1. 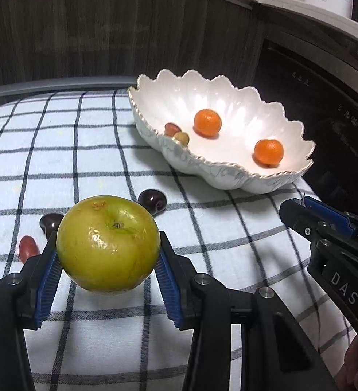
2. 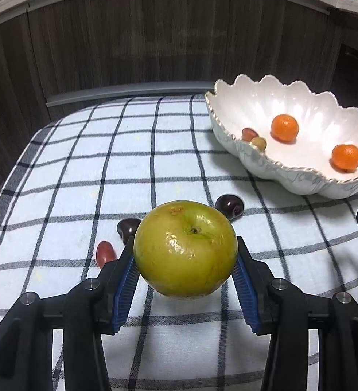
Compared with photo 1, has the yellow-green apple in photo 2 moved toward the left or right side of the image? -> Right
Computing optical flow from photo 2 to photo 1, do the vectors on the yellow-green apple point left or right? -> Left
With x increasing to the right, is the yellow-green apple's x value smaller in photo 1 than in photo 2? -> Yes
